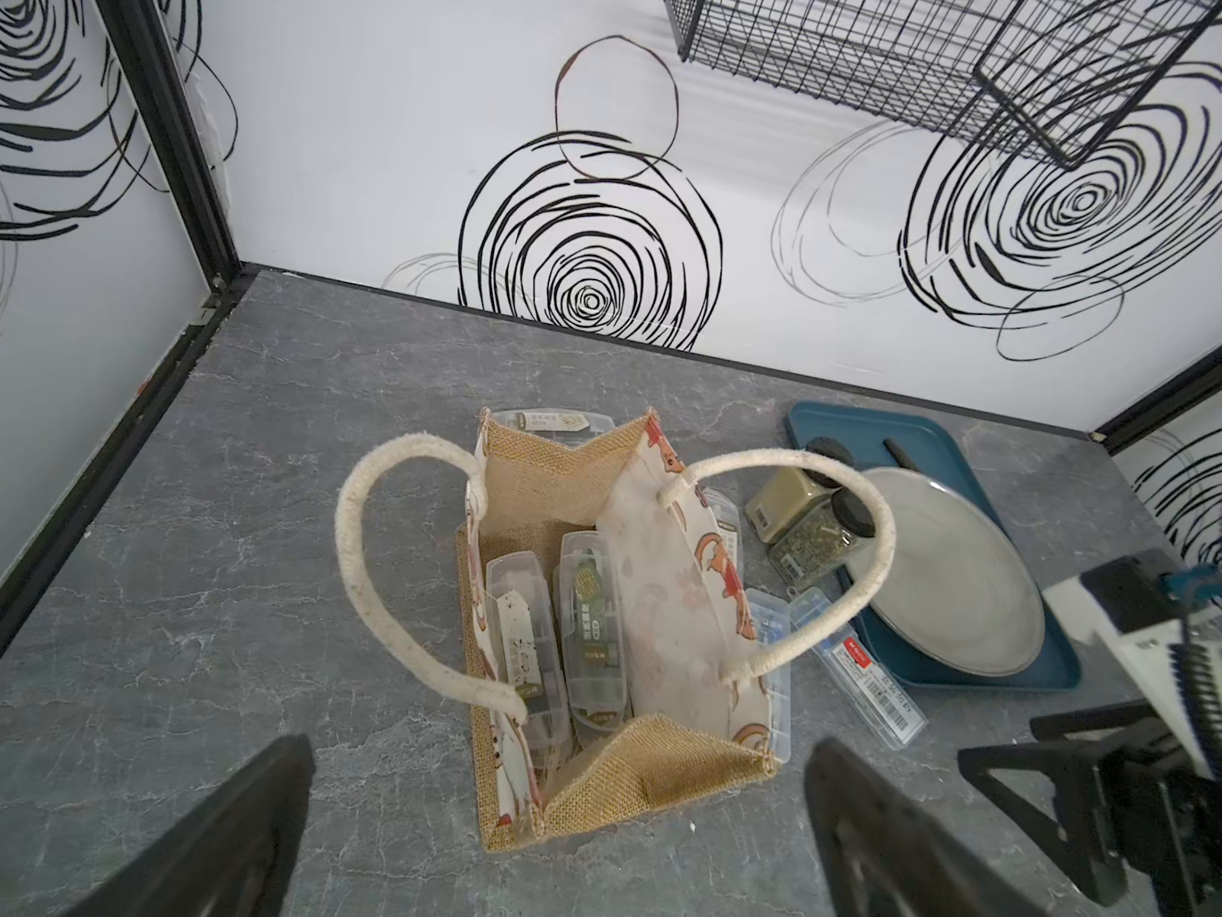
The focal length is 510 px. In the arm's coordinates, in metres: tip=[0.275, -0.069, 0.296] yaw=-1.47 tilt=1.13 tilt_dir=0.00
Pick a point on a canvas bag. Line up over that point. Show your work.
Canvas bag: at (687, 750)
Spot straight below the gripper: (463, 843)
Offset right in the image ~ 0.100 m
Offset up in the image ~ 0.030 m
Image right, in the arm's axes = (cos(yaw), sin(yaw)) = (cos(-1.47), sin(-1.47)) = (0.101, -0.995)
Image up, in the arm's axes = (-sin(yaw), cos(yaw)) = (0.995, 0.101)
Move = offset right * image right + offset up * image up = 0.100 * (0.101, -0.995) + 0.030 * (0.995, 0.101) = (0.040, -0.096) m
Target = tip + move = (0.275, -0.069) + (0.040, -0.096) = (0.315, -0.165) m
Distance to move = sqrt(0.040**2 + (-0.096)**2) = 0.104 m
Lined up to begin with (within 0.02 m)? 0.104 >= 0.02, so no
